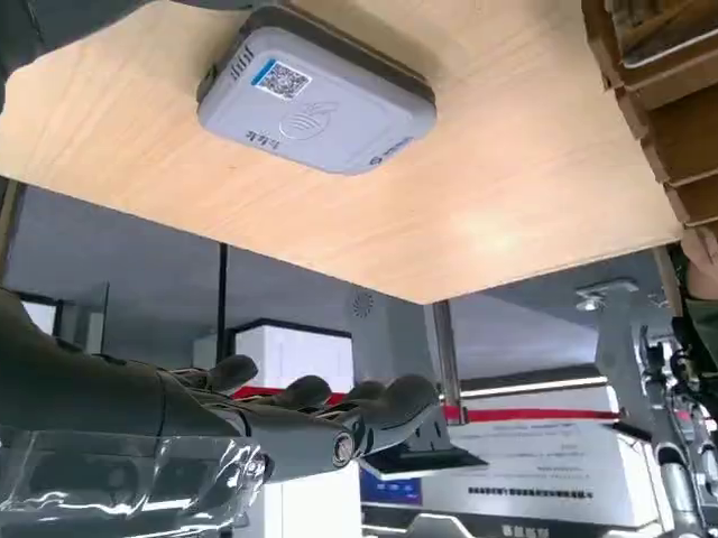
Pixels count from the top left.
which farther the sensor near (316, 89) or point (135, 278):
Point (135, 278)
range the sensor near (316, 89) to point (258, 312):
11.1 feet
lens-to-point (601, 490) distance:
21.9 feet
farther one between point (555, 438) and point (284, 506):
Point (555, 438)
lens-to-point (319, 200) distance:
1.4 feet
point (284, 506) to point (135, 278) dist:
6.3 feet
